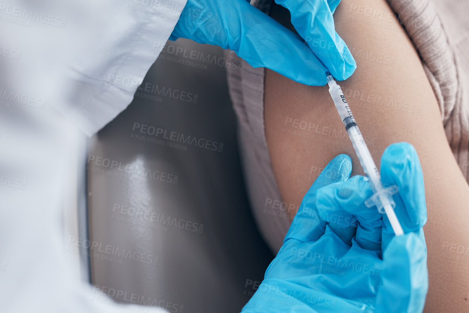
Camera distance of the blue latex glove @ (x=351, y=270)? 34.6 centimetres
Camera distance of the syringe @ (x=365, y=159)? 33.6 centimetres
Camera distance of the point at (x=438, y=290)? 34.4 centimetres
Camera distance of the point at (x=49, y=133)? 30.6 centimetres
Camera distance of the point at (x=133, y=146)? 41.3 centimetres
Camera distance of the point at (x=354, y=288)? 33.8 centimetres
